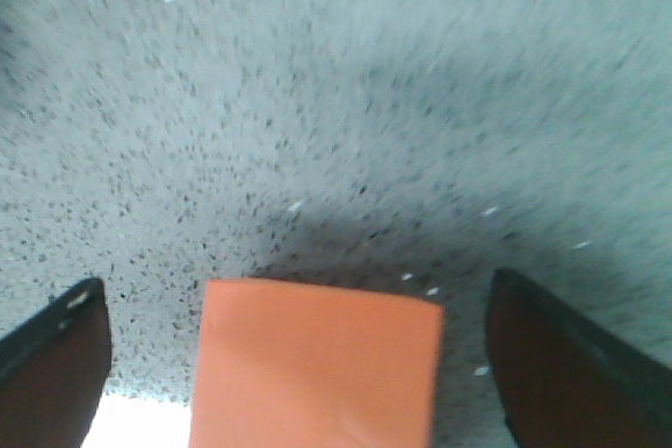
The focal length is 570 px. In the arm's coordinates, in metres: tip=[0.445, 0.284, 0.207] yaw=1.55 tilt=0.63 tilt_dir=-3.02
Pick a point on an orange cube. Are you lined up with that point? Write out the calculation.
Orange cube: pixel (312, 368)
Going straight down, the gripper lands at: (321, 316)
Error right in the picture: about -0.003 m
Error up in the picture: about -0.012 m
Picture right, in the arm's axes = (cos(yaw), sin(yaw)) = (cos(1.55), sin(1.55)) = (0.021, 1.000)
Picture up, in the arm's axes = (-sin(yaw), cos(yaw)) = (-1.000, 0.021)
Move = error right * picture right + error up * picture up = -0.003 * (0.021, 1.000) + (-0.012) * (-1.000, 0.021) = (0.012, -0.003) m
New position = tip + move = (0.445, 0.284) + (0.012, -0.003) = (0.457, 0.281) m
Length of the move = sqrt(0.012^2 + (-0.003)^2) = 0.012 m
Lined up (within 0.02 m)? 0.012 < 0.02, so yes
